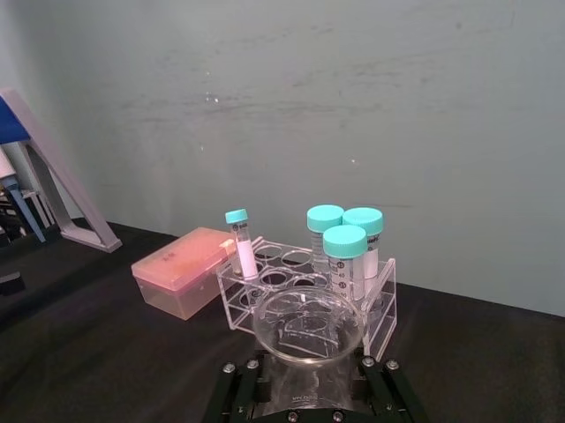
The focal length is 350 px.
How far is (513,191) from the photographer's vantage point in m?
0.557

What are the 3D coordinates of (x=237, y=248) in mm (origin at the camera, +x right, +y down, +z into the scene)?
(-44, 37, 351)

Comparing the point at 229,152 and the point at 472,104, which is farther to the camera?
the point at 229,152

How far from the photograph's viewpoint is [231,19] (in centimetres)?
69.0

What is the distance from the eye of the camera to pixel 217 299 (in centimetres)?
42.0

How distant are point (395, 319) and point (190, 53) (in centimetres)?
71.5

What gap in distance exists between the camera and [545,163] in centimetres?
51.9

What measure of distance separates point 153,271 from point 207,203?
57.7 cm

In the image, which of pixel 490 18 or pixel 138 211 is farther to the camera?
pixel 138 211

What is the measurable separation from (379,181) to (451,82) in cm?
20.9

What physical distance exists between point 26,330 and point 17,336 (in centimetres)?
1.0

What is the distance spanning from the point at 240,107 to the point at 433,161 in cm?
41.7

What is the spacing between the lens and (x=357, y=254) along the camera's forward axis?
0.851ft

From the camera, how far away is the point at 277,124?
0.738 m

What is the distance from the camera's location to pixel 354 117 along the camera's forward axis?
25.36 inches

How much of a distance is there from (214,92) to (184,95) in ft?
0.327

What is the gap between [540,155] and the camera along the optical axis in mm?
518

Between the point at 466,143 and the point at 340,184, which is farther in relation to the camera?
the point at 340,184

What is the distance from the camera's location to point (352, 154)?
26.63 inches

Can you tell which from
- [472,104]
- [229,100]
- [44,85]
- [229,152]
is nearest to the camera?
[472,104]

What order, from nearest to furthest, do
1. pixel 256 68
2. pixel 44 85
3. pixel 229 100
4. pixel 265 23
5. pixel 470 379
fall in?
pixel 470 379 → pixel 265 23 → pixel 256 68 → pixel 229 100 → pixel 44 85

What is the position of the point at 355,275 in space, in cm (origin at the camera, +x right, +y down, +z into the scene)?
(5.7, 4.9, 26.9)

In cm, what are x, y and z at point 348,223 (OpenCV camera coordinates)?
(5.5, 0.9, 29.0)
